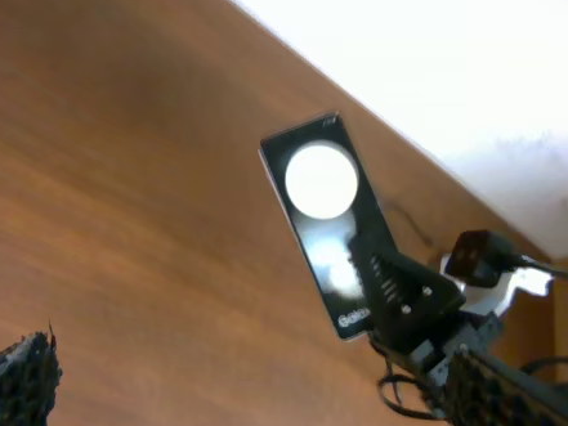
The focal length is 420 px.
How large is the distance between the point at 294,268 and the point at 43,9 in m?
0.482

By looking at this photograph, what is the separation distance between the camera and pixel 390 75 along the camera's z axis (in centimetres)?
75.4

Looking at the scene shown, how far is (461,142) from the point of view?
33.56 inches

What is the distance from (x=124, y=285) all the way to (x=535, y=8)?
26.20 inches

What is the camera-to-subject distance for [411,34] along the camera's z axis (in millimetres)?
677

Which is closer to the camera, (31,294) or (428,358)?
(428,358)

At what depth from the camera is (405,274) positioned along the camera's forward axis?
0.310 meters

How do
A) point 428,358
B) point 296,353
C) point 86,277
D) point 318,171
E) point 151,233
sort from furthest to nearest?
point 296,353 > point 151,233 > point 86,277 > point 318,171 > point 428,358

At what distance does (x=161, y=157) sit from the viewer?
55.2cm

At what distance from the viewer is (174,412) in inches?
18.80

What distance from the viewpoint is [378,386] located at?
66.4 centimetres

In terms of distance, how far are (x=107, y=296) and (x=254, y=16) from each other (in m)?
0.522

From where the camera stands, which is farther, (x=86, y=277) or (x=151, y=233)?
(x=151, y=233)

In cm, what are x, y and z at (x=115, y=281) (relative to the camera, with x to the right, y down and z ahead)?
(-19.8, 8.0, 47.8)

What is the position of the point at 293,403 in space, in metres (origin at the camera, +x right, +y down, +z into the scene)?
(0.012, 0.262, 0.571)

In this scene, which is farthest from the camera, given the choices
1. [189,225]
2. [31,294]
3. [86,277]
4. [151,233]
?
[189,225]

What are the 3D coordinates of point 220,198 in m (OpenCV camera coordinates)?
(-0.090, -0.020, 0.588)

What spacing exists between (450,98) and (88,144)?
2.004ft

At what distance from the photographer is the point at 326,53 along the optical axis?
745 millimetres

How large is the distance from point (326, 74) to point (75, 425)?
0.672 meters

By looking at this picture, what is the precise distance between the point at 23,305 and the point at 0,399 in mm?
414

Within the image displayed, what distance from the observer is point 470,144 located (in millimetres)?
854
